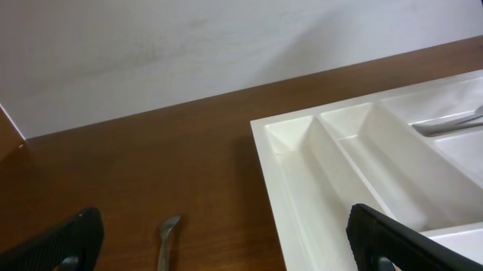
- Give the vertical distance between the gripper's pointing direction and the utensil at (170, 223) in the hand-mounted camera view. Answer in metres.
- 0.172 meters down
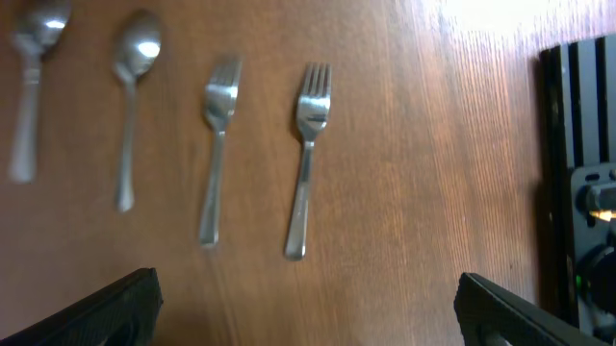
- Give the vertical distance between the gripper's pointing direction and the utensil at (313, 104) in the hand-mounted camera view. Answer in metres.
- 0.010 meters up
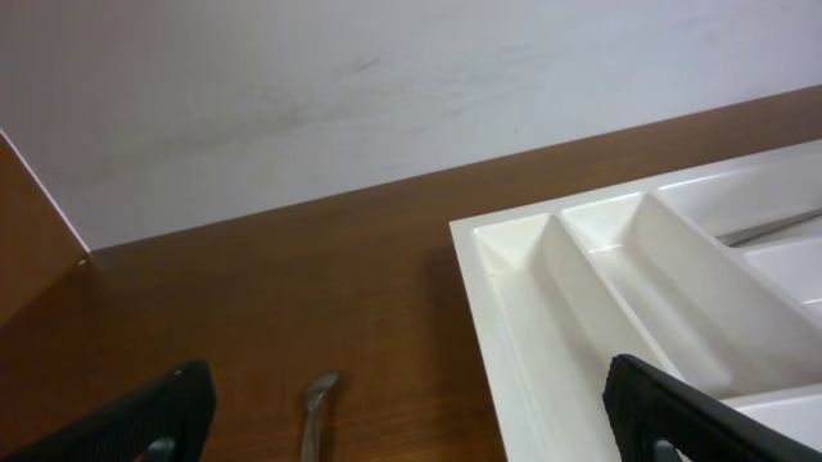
- Give the vertical distance between the gripper's pointing direction and the utensil at (317, 389) in the hand-mounted camera view. Answer in metres.
- 0.173 meters down
